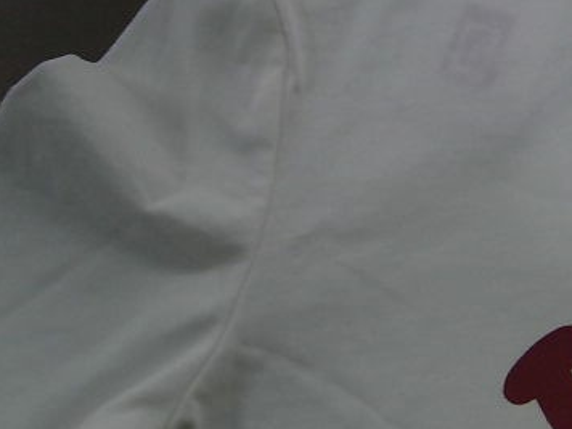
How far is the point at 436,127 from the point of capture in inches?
10.39

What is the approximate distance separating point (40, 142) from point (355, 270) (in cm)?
13.7

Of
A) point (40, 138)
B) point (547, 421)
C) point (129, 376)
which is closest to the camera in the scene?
point (547, 421)

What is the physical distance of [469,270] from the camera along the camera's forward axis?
9.97 inches

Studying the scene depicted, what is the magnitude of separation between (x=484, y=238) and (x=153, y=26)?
6.00 inches

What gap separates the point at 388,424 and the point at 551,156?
10.8 centimetres

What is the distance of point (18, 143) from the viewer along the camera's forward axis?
0.992ft

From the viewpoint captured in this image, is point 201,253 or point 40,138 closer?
point 201,253

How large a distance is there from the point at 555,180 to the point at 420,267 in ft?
0.179

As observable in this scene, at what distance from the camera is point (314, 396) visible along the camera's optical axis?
25.8 cm

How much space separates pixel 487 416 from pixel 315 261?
0.078 metres

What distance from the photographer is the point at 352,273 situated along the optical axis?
26.2cm

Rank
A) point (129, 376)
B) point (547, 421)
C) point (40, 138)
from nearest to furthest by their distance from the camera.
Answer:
point (547, 421)
point (129, 376)
point (40, 138)

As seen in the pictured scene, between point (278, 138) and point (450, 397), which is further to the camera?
point (278, 138)

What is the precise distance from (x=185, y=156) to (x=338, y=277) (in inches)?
2.96

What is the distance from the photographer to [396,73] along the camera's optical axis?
0.271 metres

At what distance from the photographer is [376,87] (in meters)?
0.271

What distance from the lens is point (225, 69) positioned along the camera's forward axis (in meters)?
0.286

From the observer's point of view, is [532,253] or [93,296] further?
[93,296]

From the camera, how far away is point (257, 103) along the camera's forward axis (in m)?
0.281

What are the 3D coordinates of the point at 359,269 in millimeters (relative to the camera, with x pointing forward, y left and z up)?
(262, -26, -19)

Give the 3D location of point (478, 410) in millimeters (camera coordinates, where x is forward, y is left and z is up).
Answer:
(243, -64, -65)

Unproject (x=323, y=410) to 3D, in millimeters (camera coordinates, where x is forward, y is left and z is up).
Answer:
(257, -13, -68)
